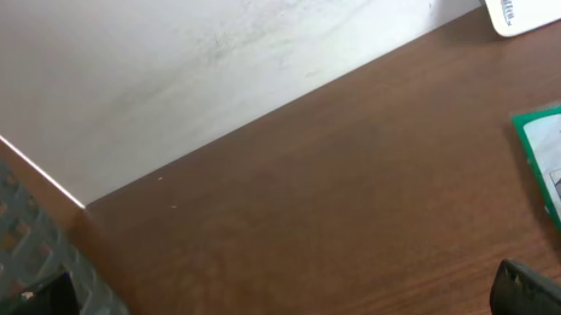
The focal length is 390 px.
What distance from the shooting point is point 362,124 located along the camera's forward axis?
1.530 feet

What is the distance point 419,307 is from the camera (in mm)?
257

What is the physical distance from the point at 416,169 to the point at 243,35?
1.120 feet

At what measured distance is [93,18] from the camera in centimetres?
56.9

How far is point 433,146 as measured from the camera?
372 millimetres

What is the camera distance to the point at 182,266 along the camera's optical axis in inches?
17.05

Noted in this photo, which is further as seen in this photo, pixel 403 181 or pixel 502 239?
pixel 403 181

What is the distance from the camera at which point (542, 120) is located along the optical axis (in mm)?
309

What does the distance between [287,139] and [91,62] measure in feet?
1.102

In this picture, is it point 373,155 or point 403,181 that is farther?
point 373,155

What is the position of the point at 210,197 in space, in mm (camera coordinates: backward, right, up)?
(-525, -94, -53)

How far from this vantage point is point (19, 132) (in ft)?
2.208

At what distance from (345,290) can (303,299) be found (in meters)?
0.036

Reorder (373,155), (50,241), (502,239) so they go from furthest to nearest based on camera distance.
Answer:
1. (373,155)
2. (50,241)
3. (502,239)

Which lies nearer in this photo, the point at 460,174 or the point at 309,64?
the point at 460,174

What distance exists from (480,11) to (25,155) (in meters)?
0.777

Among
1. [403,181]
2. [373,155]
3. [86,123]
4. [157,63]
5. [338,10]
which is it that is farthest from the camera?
[86,123]

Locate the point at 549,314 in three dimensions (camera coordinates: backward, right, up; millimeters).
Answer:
(-70, 48, -28)

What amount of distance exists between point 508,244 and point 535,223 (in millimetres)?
23

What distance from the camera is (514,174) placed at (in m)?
0.299

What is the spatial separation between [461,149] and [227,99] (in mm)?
383

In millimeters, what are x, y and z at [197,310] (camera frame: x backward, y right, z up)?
(-365, -78, -143)

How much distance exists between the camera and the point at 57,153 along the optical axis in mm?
692
